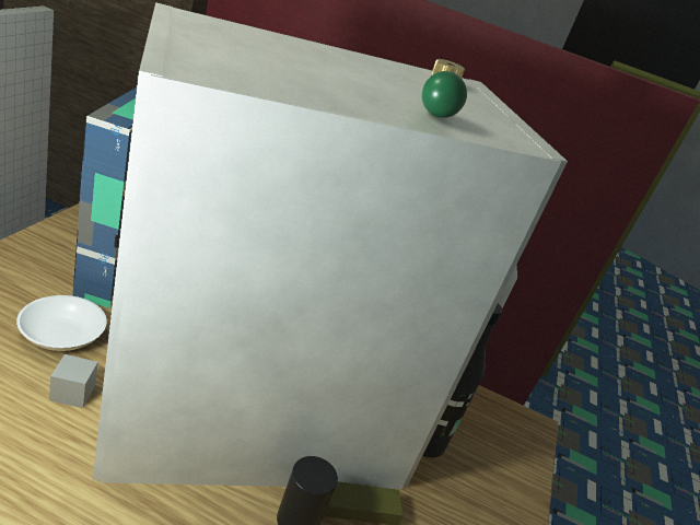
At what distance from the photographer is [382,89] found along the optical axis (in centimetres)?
60.0

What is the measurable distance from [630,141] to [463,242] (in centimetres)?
66.1

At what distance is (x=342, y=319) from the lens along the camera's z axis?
0.617 meters

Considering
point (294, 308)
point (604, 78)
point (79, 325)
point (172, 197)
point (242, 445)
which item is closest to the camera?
point (172, 197)

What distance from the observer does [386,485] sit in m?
0.776

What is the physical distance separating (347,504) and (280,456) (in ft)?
0.307

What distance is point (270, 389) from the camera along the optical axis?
2.134ft

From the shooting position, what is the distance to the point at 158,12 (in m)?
0.602

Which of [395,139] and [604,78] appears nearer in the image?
[395,139]

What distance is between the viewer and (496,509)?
80.1 centimetres

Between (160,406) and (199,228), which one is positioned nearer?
(199,228)

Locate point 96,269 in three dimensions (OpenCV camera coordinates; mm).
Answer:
(-349, 10, 882)

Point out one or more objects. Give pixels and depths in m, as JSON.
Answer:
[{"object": "bowl", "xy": [61, 323], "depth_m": 0.855}, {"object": "block", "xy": [365, 503], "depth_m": 0.727}, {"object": "cube", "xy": [72, 381], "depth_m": 0.732}, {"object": "ball", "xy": [444, 94], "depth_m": 0.546}]

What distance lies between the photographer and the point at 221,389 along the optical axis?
63.7 cm

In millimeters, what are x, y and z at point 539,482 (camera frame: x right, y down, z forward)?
(255, 296, 861)

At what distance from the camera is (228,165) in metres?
0.506

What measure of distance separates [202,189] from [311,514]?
1.194 feet

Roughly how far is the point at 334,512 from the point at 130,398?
0.263 meters
